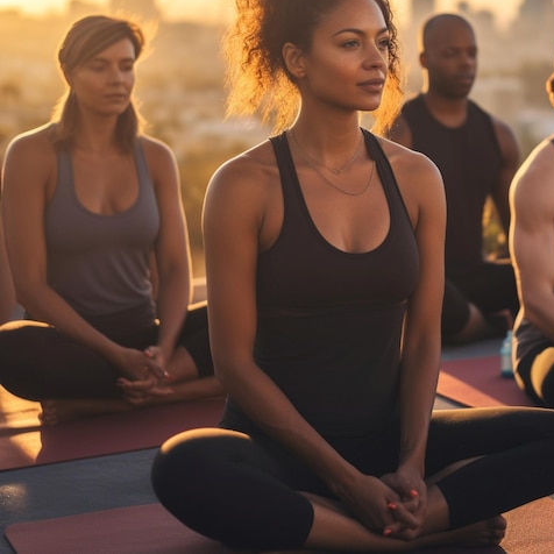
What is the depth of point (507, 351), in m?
4.137
